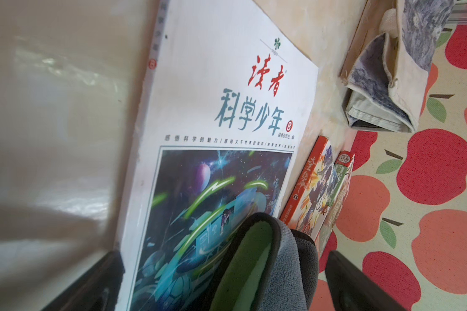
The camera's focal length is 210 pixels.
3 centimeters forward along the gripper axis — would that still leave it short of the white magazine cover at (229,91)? yep
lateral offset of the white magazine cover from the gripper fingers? 0.3 centimeters right
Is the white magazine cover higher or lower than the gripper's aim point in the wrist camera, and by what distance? 5.4 centimeters up
